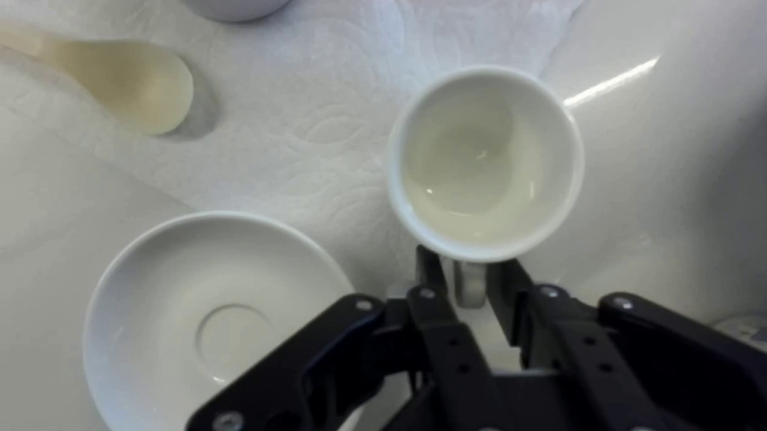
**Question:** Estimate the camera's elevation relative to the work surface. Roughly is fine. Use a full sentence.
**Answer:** The camera is 19 centimeters above the work surface.

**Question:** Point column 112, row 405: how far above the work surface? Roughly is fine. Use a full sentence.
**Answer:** Measured up from the work surface, point column 112, row 405 is at 2 centimeters.

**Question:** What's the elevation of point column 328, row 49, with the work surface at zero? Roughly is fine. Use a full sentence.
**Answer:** Point column 328, row 49 is 0 centimeters above the work surface.

